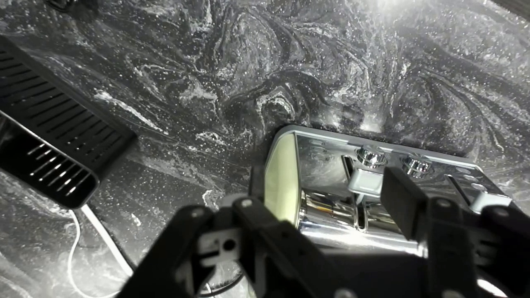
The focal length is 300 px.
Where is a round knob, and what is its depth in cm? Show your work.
Location: (370, 153)
Edges: (357, 155), (384, 155)
Apparent size = 384 - 357 = 27 px
Actual size: about 3.0 cm
Depth = focal length * actual size / apparent size = 300 * 3.0 / 27 = 33.3 cm
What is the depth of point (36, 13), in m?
0.342
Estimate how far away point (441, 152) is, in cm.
40.3
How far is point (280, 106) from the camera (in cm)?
38.6
